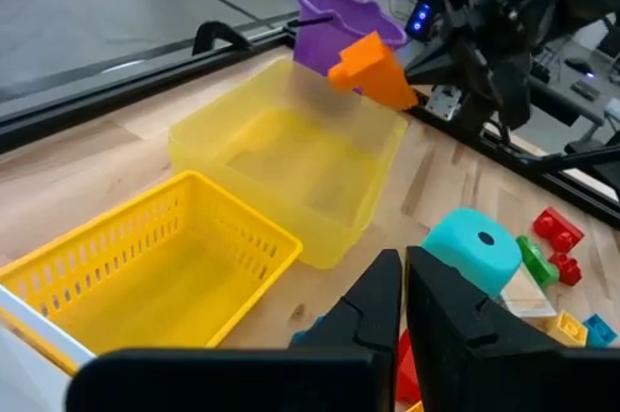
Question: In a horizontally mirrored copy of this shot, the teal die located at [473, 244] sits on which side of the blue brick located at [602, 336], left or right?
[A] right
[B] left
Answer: A

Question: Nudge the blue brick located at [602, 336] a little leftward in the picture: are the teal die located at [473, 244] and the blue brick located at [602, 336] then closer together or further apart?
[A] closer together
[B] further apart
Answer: A

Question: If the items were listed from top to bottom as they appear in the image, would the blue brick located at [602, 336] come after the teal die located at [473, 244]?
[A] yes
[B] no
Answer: A

